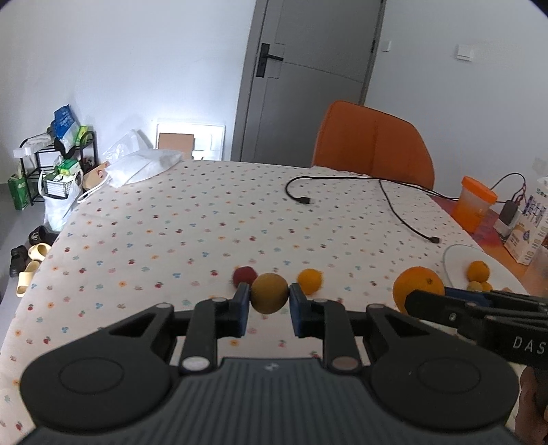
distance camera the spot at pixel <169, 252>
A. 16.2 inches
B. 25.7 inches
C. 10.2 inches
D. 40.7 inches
C
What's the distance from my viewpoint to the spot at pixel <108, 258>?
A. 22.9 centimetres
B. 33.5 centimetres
A
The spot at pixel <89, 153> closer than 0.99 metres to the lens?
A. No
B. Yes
A
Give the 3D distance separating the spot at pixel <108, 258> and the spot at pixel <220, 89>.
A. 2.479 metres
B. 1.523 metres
B
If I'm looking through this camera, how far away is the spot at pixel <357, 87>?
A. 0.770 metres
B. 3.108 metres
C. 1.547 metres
C
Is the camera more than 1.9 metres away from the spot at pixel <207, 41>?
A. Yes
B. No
B
